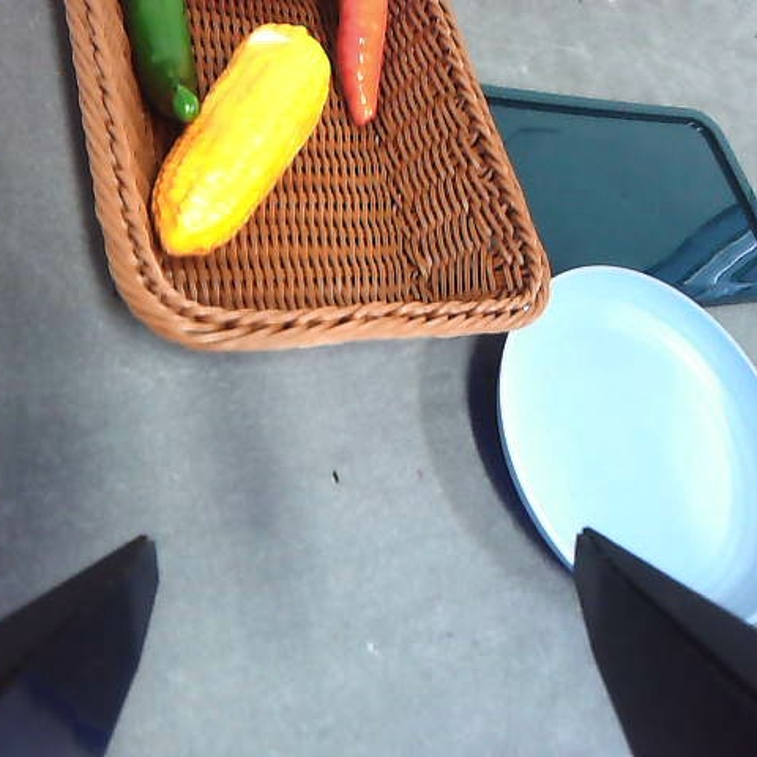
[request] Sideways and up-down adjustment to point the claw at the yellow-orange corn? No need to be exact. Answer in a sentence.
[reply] The alignment correction needed for the yellow-orange corn in the gripper's frame is 5 cm to the left and 7 cm up.
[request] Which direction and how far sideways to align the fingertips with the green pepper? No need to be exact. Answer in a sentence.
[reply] Taken left-right from the claw, the green pepper is located 9 cm to the left.
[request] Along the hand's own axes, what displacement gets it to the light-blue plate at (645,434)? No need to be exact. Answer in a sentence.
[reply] In the tool frame, the offset from the fingertips to the light-blue plate at (645,434) is 16 cm to the right, 10 cm down and 27 cm forward.
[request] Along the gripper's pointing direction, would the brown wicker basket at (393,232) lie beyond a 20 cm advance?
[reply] yes
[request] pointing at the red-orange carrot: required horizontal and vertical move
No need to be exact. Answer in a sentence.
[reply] In the plane perpendicular to the gripper's axis, the tool must move to align with the red-orange carrot by 1 cm to the left and 11 cm up.
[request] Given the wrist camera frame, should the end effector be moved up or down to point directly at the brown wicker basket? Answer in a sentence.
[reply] In the camera picture, the jaws need to travel toward the brown wicker basket by going up.
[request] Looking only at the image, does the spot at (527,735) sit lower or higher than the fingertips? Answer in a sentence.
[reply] The spot at (527,735) is lower in the image.
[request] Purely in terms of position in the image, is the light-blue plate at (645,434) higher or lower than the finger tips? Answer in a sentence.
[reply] The light-blue plate at (645,434) is higher in the image.
